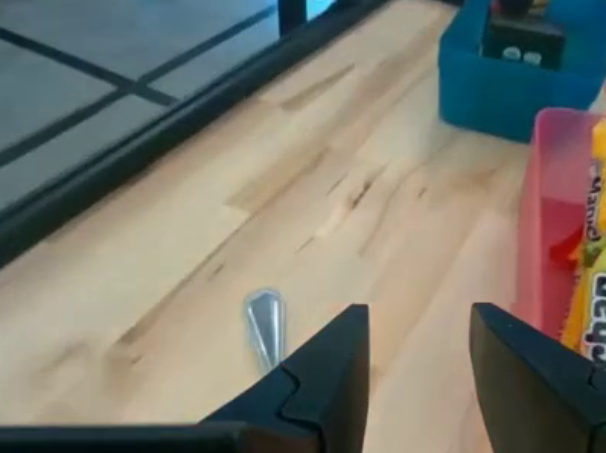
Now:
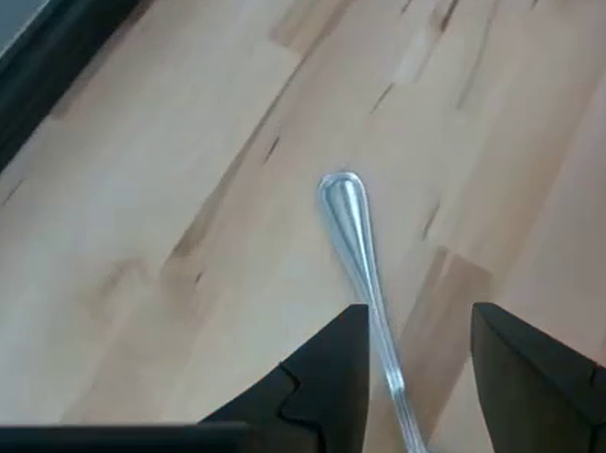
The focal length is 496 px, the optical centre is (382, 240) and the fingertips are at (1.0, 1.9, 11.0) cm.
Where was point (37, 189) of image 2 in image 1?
[15, 291]
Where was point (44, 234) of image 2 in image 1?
[11, 323]
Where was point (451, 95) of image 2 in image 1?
[356, 246]
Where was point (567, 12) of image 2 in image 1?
[442, 202]
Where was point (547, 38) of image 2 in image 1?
[427, 216]
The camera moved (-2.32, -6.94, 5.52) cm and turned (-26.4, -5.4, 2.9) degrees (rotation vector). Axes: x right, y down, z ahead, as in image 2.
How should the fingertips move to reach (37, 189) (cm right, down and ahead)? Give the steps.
Match in image 1: (15, 291)
Lens distortion: small
With the camera's turn undone = (15, 291) rotated by (26.4, 5.4, -2.9) degrees = (64, 76)
Shift in y = 76 - 189 = -113 px
Pixels from centre = 76 - 240 = -164 px
Depth = (focal length × move down - pixels from centre × move ahead) / shift = (496 × (-6.94) - (-164) × 5.52) / (-113) = (-3442.24 - (-905.28)) / (-113) = -2536.96 / (-113) = 22.5 cm
Right of the camera ≈ -15.9 cm
Down from the camera ≈ -2.4 cm
From the fingertips = (right, down, depth) - fingertips = (-15.9, -2.4, 22.5) - (1.0, 1.9, 11.0) = (-16.9, -4.3, 11.5) cm
Between the fingers? no
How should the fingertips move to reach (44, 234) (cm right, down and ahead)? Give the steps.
Match in image 1: (11, 323)
Lens distortion: small
With the camera's turn undone = (11, 323) rotated by (26.4, 5.4, -2.9) degrees = (71, 109)
Shift in y = 109 - 234 = -125 px
Pixels from centre = 109 - 240 = -131 px
Depth = (focal length × move down - pixels from centre × move ahead) / shift = (496 × (-6.94) - (-131) × 5.52) / (-125) = (-3442.24 - (-723.12)) / (-125) = -2719.12 / (-125) = 21.8 cm
Right of the camera = (x - centre x) × depth / focal length = (44 - 382) × 21.8 / 496 = -14.9 cm
Down from the camera = (y - centre y) × depth / focal length = (234 - 240) × 21.8 / 496 = -0.3 cm
From the fingertips = (right, down, depth) - fingertips = (-14.9, -0.3, 21.8) - (1.0, 1.9, 11.0) = (-15.9, -2.2, 10.8) cm
Between the fingers? no
